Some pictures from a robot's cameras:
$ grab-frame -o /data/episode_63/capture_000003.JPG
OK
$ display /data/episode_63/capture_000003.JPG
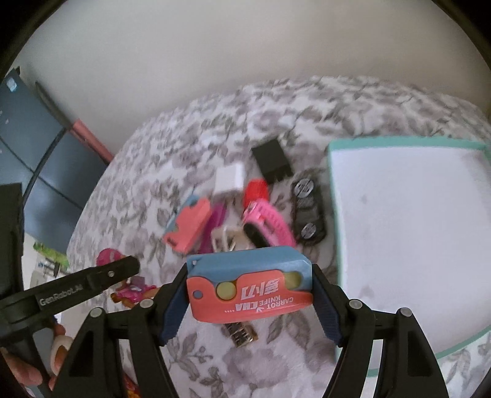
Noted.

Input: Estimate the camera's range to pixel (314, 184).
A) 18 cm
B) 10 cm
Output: A
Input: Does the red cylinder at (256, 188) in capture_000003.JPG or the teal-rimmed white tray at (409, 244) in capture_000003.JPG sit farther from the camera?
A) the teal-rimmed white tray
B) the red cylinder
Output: B
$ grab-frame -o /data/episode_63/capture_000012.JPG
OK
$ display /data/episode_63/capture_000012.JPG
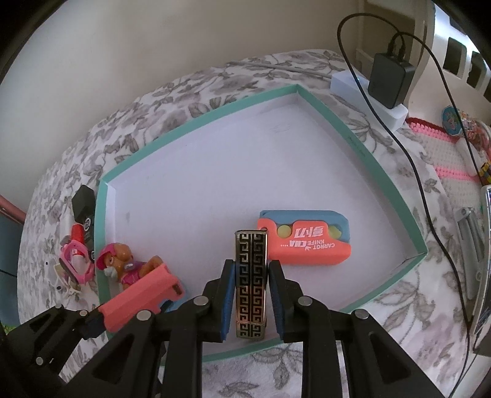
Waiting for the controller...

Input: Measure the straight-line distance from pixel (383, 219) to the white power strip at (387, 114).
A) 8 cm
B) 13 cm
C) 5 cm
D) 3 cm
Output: B
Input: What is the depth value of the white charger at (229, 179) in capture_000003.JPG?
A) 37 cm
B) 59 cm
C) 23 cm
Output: C
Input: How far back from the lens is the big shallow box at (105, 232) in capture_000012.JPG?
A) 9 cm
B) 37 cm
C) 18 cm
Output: C
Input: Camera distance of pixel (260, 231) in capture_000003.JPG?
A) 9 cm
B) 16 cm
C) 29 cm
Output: B
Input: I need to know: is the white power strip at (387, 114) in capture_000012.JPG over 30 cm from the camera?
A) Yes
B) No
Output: B
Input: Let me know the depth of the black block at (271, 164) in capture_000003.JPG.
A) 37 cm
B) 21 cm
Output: B
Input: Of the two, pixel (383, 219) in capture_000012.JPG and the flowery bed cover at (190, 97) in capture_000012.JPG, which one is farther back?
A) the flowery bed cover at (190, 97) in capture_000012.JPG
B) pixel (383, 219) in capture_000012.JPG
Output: A
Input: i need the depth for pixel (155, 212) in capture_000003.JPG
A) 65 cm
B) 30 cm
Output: B
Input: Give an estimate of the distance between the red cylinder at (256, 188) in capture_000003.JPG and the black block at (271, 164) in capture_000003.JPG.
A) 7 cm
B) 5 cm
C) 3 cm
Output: C
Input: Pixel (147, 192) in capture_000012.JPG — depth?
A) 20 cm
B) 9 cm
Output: A
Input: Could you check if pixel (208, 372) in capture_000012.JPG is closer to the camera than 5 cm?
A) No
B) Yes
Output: A
